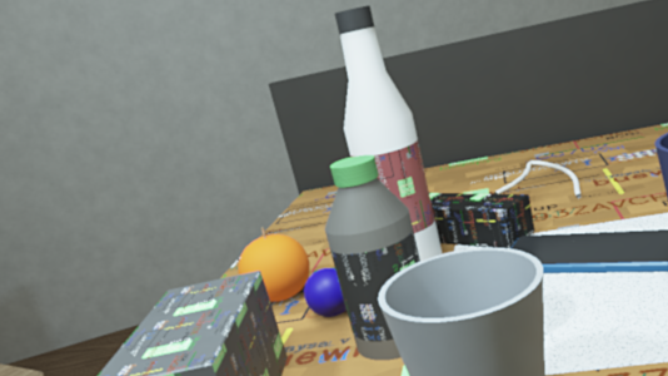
Depth reading at the point at (58, 108)? Give it in inches. Return JSON. Answer: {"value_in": 106.0}
What's the depth of the cup at (475, 355) in this frame? Give it in inches. Return JSON. Answer: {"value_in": 10.4}
How far away from the viewer does the point at (564, 329) sit? Give it in inches. Return JSON. Answer: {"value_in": 15.9}
More than 20 in between the camera and the point at (619, 188)? Return JSON. Answer: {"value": true}
Could you estimate how far the point at (235, 31) is from the camera? Give it in inches. Return JSON. Answer: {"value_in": 107.4}
Estimate the camera's range to the point at (457, 168). Give it in inches. Return JSON. Answer: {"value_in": 35.2}
Next, the distance between the point at (457, 168) and the cup at (475, 355). Give it in inches. Return JSON. Answer: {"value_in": 25.5}
